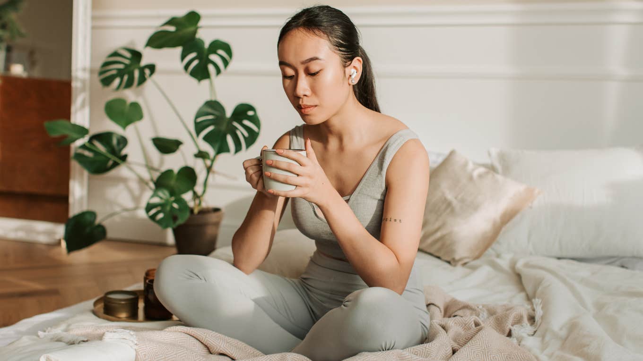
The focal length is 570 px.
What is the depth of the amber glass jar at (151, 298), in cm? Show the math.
Opposite edges: (146, 269), (165, 320)
Real span: about 14.3 cm
Span in pixels = sqrt((165 - 146)^2 + (320 - 269)^2) = 54 px
Distance = focal length * real span / span in pixels = 570 * 14.3 / 54 = 150.9 cm
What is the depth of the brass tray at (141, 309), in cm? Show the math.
Opposite edges: (95, 316), (174, 316)
Real span: about 21.6 cm
Span in pixels = 174 - 95 = 79 px
Distance = focal length * real span / span in pixels = 570 * 21.6 / 79 = 155.8 cm
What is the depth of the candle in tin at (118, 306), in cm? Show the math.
Opposite edges: (103, 304), (138, 304)
Real span: about 9.4 cm
Span in pixels = 138 - 103 = 35 px
Distance = focal length * real span / span in pixels = 570 * 9.4 / 35 = 153.1 cm
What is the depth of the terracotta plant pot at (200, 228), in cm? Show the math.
Opposite edges: (172, 231), (219, 231)
Real span: about 23.1 cm
Span in pixels = 219 - 172 = 47 px
Distance = focal length * real span / span in pixels = 570 * 23.1 / 47 = 280.1 cm
